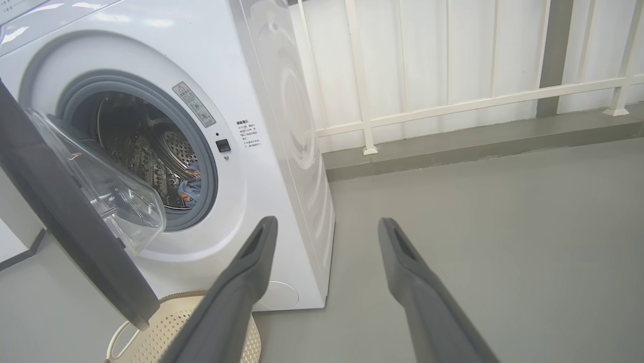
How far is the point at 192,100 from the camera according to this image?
0.455 metres

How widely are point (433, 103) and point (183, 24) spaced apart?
126.9cm

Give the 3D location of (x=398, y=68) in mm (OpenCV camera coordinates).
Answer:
(375, -564, 1328)

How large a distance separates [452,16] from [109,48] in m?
1.314

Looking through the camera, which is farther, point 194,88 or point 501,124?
point 501,124

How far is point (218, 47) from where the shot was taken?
396mm

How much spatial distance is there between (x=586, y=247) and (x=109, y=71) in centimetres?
115.8

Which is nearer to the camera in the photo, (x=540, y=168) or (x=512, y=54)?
(x=540, y=168)

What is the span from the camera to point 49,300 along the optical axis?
0.941m

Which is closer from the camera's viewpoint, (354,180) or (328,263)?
(328,263)

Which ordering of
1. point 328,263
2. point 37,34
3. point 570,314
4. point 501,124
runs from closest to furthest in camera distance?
point 37,34, point 570,314, point 328,263, point 501,124

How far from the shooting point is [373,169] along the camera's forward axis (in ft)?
4.363

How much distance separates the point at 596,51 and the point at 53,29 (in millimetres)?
1882

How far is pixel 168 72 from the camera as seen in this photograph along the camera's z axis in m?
0.435

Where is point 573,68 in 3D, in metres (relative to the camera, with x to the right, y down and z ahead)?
(1.201, -0.543, 1.220)

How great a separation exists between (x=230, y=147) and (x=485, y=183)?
100.8cm

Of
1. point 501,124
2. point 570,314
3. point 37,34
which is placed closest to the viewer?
point 37,34

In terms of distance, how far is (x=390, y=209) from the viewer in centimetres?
102.1

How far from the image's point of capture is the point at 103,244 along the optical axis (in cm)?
26.7

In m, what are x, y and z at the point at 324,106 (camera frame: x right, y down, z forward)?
(0.006, -0.414, 1.454)

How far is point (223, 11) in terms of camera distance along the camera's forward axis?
14.78 inches

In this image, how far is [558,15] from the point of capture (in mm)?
1132

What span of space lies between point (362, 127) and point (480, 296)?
991 mm
